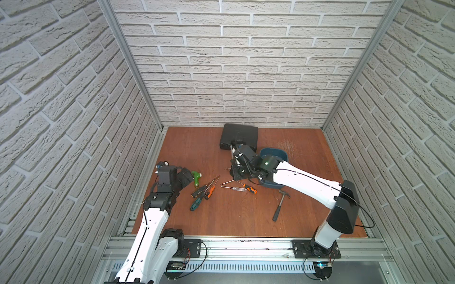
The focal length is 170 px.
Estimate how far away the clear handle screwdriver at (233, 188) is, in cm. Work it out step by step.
Endpoints: (220, 186), (246, 190)
True size ~ 14.3 cm
Apparent size = sqrt((246 - 220)**2 + (190 - 186)**2) = 26 px
Depth = focal length * true size / apparent size = 170 * 14.3 / 26 = 93.5 cm
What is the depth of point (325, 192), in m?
0.461
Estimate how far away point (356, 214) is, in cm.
47.8
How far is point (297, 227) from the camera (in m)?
0.820
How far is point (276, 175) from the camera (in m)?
0.529
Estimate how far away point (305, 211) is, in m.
0.867
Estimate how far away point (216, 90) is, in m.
1.047
